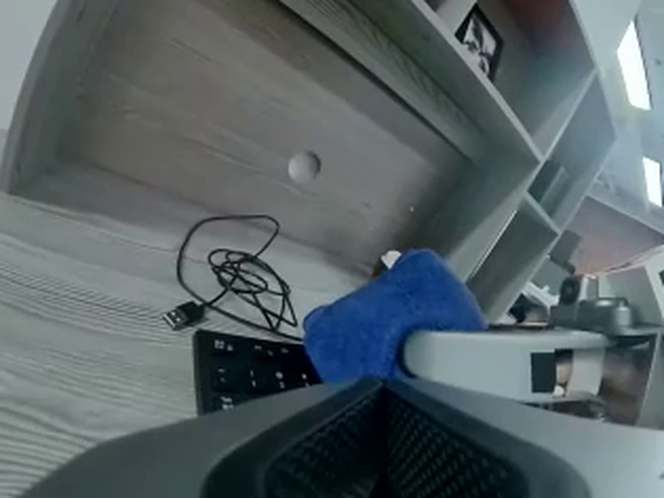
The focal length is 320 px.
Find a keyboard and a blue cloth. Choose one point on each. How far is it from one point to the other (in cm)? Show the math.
Keyboard: pixel (241, 370), depth: about 17.3 cm
Blue cloth: pixel (353, 336), depth: about 16.3 cm
Difference across the image: about 7.5 cm
Depth difference = 17.3 - 16.3 = 1.0 cm
Distance = sqrt(difference across the image^2 + depth difference^2) = sqrt(7.5^2 + 1.0^2) = 7.6 cm
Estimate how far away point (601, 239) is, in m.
4.753
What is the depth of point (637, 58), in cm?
164.8
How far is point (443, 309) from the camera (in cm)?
17.7
